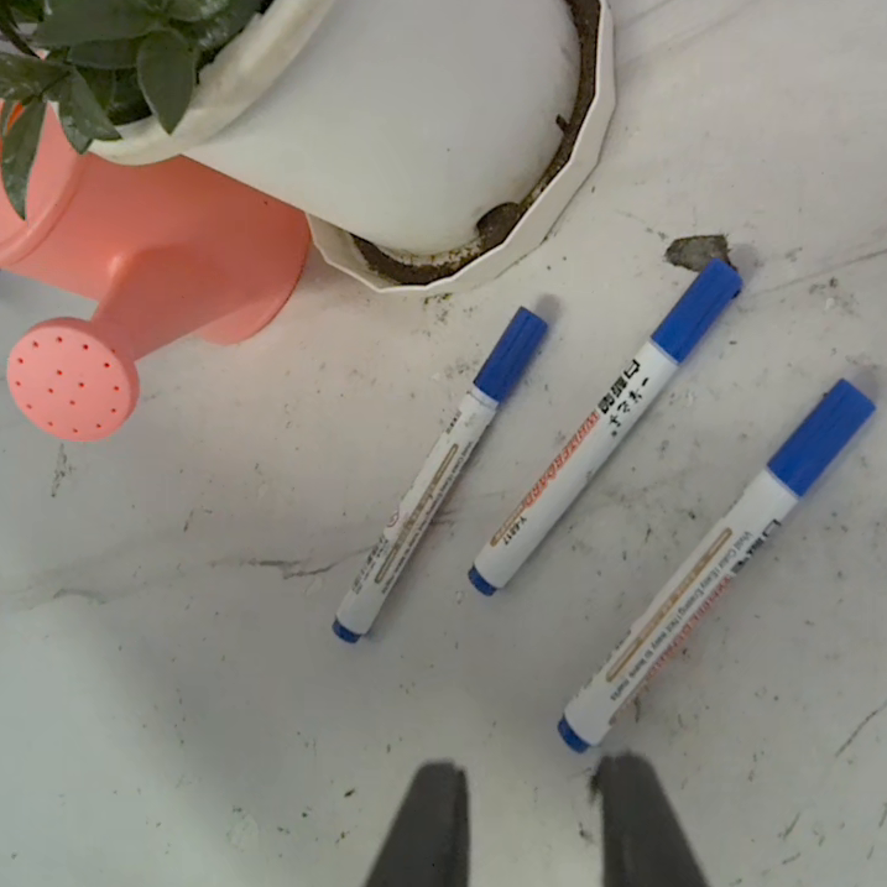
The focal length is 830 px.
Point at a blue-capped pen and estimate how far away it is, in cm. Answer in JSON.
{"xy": [505, 368], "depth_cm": 31.6}
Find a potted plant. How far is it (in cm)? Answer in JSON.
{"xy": [282, 68], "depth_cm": 22.7}
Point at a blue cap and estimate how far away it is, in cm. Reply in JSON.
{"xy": [843, 415], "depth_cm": 24.4}
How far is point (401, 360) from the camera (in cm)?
35.9
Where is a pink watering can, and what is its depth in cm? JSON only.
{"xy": [175, 244], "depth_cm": 34.3}
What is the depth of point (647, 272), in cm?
30.5
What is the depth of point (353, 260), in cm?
38.1
